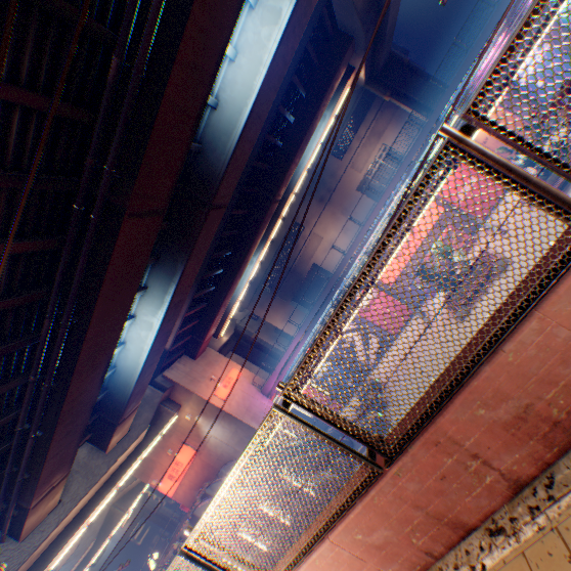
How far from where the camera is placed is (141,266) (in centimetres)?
1164

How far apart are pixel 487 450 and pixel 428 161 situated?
12301mm

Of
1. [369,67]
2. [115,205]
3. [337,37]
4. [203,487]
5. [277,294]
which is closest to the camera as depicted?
[115,205]

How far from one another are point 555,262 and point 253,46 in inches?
539

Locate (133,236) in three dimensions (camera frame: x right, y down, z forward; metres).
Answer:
(-4.61, -1.45, 10.21)

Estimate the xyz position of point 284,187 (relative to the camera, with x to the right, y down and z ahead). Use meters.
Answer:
(-0.01, -7.55, 25.98)

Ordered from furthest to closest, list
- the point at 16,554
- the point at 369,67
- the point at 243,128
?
the point at 369,67 → the point at 16,554 → the point at 243,128

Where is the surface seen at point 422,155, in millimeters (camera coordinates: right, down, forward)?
(6900, -6528, 16610)

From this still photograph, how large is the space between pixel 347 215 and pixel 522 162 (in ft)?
93.1

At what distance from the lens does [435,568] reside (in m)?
3.07

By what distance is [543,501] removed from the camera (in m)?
2.50

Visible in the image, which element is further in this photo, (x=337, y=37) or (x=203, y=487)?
(x=203, y=487)

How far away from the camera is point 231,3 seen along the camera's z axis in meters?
8.75

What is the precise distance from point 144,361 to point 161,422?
10.2 m

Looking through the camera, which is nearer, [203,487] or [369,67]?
[369,67]

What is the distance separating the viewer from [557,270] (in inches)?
87.4

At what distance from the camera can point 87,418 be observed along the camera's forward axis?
14.3 meters

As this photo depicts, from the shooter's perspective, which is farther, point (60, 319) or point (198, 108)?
point (60, 319)

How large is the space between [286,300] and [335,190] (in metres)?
17.3

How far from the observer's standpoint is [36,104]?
7.09 meters

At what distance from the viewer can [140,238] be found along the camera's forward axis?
1064cm

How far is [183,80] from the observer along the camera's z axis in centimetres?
859

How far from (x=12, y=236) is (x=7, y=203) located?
7.03 metres
